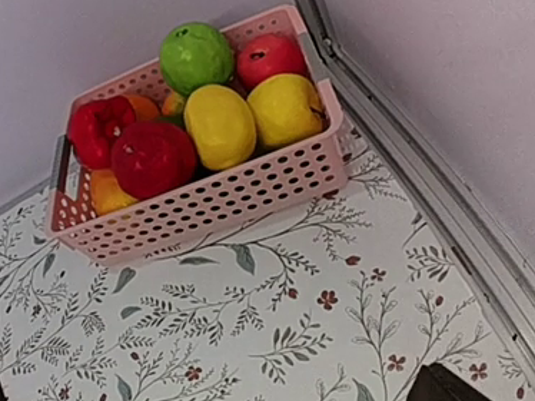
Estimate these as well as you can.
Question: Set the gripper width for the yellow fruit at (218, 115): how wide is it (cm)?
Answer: 5.6 cm

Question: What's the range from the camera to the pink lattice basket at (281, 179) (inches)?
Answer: 16.2 in

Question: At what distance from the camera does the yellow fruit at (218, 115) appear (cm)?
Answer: 41.8 cm

